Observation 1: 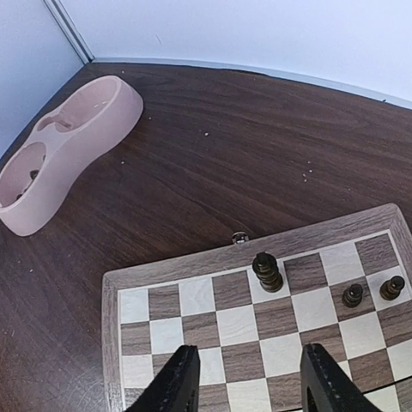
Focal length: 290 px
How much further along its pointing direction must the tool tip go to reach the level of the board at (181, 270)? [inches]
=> The board at (181, 270) is 5.6 inches ahead.
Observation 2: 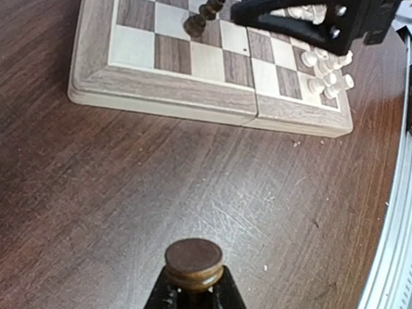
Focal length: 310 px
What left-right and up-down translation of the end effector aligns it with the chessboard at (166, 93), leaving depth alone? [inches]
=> 0.8 inches left and 0.5 inches up in the tool frame.
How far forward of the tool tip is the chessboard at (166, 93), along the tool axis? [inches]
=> 5.5 inches from the fingertips.
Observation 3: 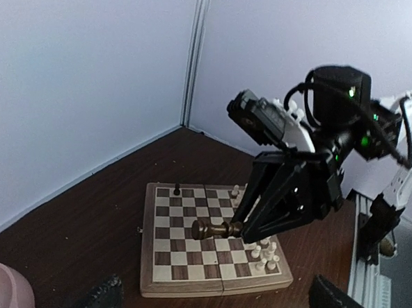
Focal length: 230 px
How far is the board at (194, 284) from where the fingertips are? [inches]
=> Roughly 12.5 inches.
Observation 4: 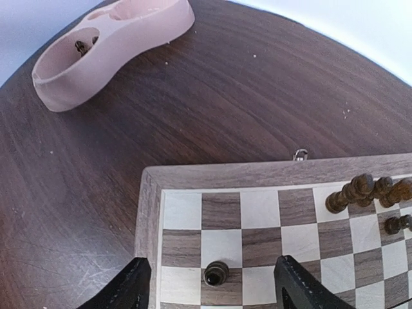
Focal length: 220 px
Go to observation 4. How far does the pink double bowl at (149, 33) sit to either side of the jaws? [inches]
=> About 3.7 inches left.
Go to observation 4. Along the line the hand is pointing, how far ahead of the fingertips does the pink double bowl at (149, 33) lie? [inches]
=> 10.7 inches more.
